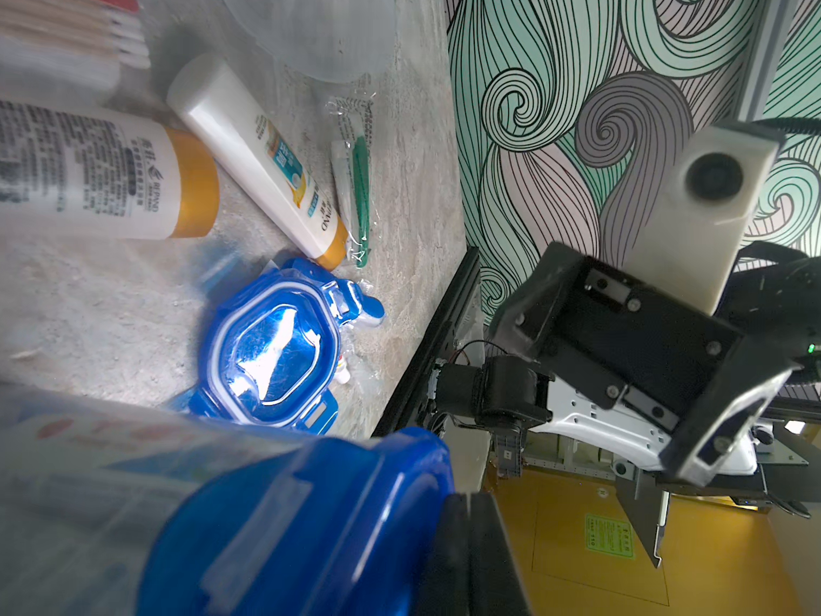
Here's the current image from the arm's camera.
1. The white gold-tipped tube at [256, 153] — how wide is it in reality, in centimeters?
It measures about 3.1 cm.
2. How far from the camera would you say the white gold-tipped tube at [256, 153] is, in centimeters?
Roughly 17.2 cm from the viewpoint.
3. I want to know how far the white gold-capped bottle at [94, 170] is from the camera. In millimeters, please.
About 112 mm.
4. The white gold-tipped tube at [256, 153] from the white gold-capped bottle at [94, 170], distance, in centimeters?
6.7 cm
